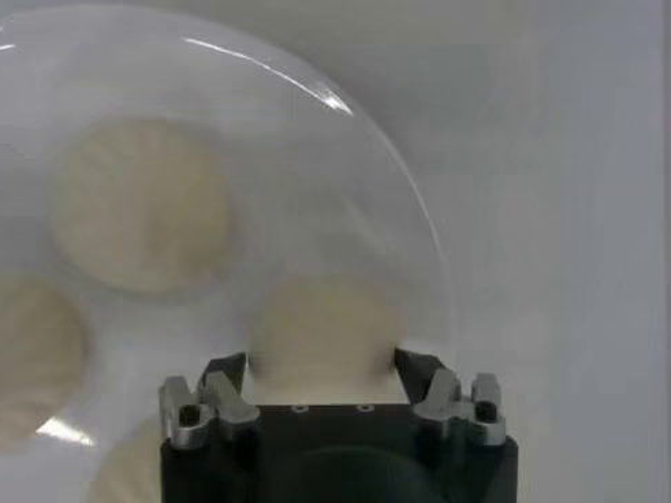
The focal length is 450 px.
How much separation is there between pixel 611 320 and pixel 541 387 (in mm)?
72

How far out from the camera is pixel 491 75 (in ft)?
0.942

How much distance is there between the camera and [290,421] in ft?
0.508

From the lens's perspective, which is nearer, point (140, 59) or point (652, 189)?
point (140, 59)

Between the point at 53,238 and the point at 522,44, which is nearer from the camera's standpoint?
the point at 53,238

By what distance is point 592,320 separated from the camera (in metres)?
0.318

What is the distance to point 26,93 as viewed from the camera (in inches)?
7.45

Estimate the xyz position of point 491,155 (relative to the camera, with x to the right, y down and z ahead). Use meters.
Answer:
(0.096, -0.060, 0.288)

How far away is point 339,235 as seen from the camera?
0.807 feet

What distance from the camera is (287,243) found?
24.7 cm

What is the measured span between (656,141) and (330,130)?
0.250 metres

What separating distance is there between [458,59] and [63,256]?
252 mm

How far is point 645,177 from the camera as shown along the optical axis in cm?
33.1

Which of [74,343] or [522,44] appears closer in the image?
[74,343]

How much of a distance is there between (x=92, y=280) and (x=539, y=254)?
0.272 metres

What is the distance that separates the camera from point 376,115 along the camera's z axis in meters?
0.262

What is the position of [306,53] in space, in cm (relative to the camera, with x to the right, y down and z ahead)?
(-1.6, -10.8, 24.8)
